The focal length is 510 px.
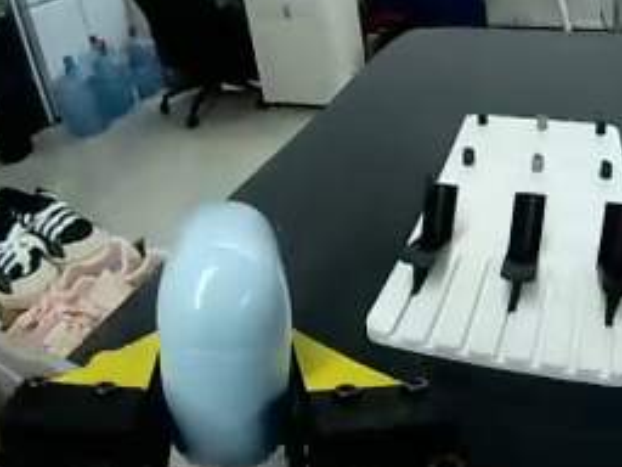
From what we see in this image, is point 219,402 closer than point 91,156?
Yes

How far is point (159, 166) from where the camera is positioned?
7.597 ft

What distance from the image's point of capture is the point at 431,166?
17.35 inches

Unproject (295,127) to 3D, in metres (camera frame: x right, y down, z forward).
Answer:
(-0.074, -0.512, 2.457)

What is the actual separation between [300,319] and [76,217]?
62.9 centimetres

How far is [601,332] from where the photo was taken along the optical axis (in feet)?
0.82

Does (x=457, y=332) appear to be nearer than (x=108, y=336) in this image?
Yes

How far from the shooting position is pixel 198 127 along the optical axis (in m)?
2.64

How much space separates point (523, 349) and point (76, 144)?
2895mm

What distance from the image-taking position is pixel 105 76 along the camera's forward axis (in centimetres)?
275.4

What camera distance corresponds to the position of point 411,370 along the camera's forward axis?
26.8 cm

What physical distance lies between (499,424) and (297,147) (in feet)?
1.16

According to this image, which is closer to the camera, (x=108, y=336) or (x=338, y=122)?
(x=108, y=336)

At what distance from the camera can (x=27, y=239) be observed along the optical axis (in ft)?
2.46

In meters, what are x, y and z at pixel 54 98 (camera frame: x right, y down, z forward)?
(-1.655, -0.842, 2.942)

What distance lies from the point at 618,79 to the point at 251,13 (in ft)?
6.95

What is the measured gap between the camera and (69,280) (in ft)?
2.15

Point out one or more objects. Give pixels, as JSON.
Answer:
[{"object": "case", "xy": [224, 329]}]
